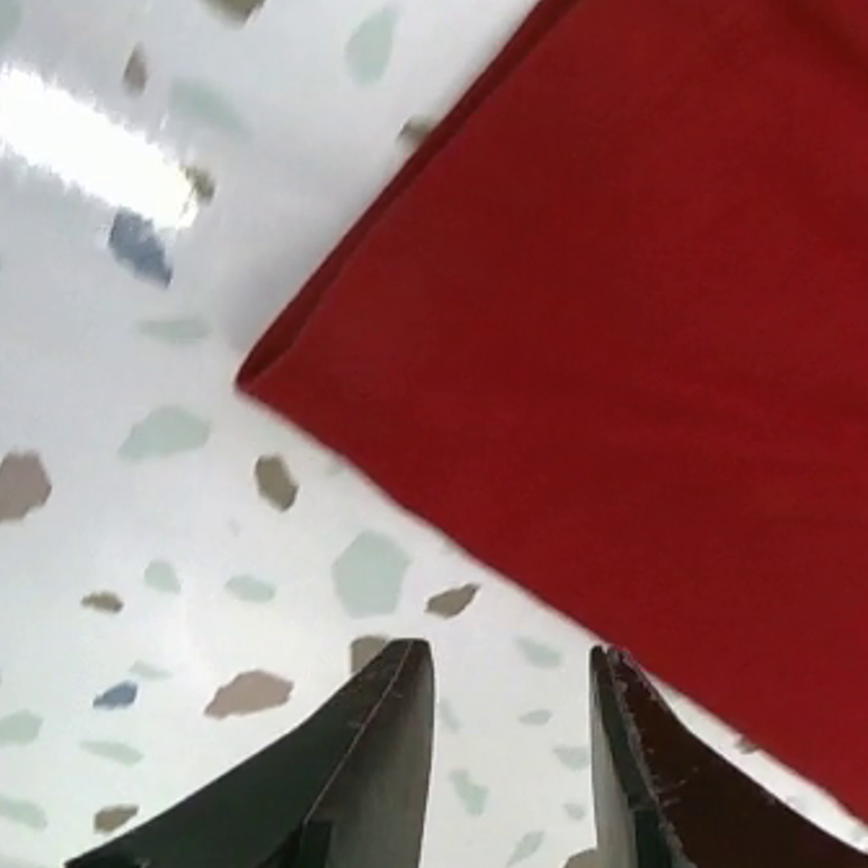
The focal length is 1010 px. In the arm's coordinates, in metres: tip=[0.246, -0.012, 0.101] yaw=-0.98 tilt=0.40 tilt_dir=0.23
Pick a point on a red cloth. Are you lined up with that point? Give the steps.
Red cloth: at (866, 311)
Where the gripper would land: (465, 425)
Gap right in the picture ≈ 0.093 m
Gap up in the picture ≈ 0.023 m
Picture right, in the arm's axes = (cos(yaw), sin(yaw)) = (cos(-0.98), sin(-0.98)) = (0.557, -0.830)
Picture up, in the arm's axes = (-sin(yaw), cos(yaw)) = (0.830, 0.557)
Move = gap right · picture right + gap up · picture up = 0.093 · (0.557, -0.830) + 0.023 · (0.830, 0.557) = (0.071, -0.064) m
New position = tip + move = (0.246, -0.012) + (0.071, -0.064) = (0.317, -0.076) m
Length of the move = √(0.071² + (-0.064)²) = 0.096 m
Lined up (within 0.02 m)? 0.096 ≥ 0.02, so no
